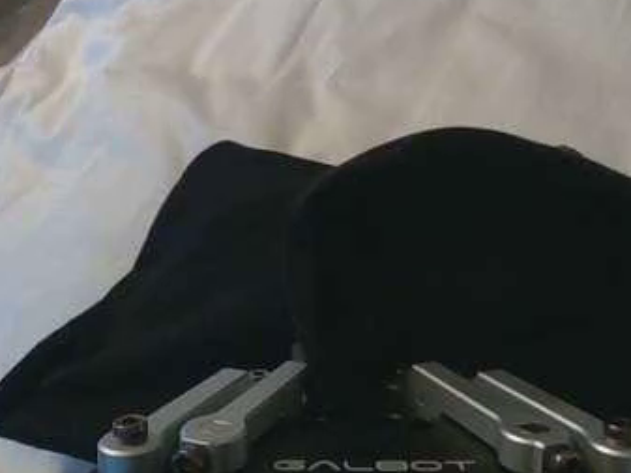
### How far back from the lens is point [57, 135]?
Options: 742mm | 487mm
487mm

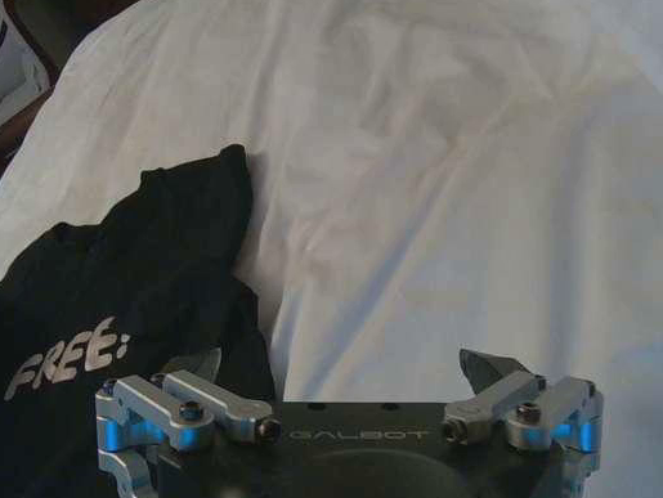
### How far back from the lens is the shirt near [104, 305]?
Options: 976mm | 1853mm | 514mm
514mm

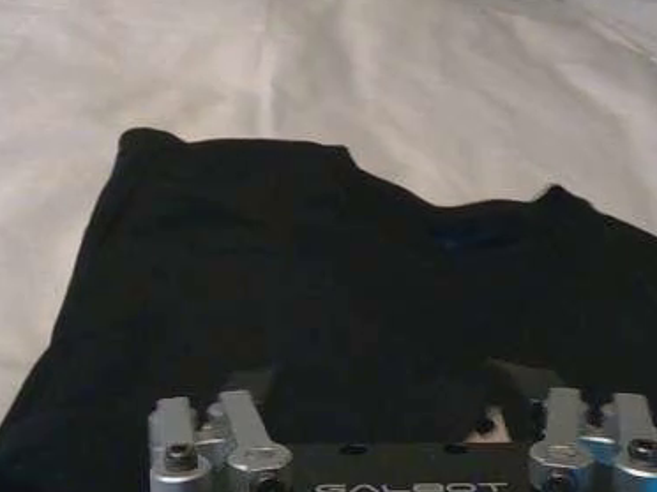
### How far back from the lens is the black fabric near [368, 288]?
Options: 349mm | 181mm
349mm

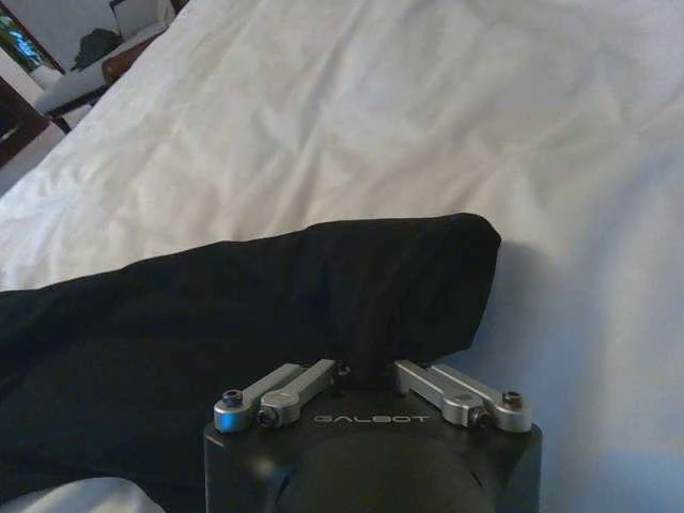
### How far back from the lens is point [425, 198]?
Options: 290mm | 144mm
290mm

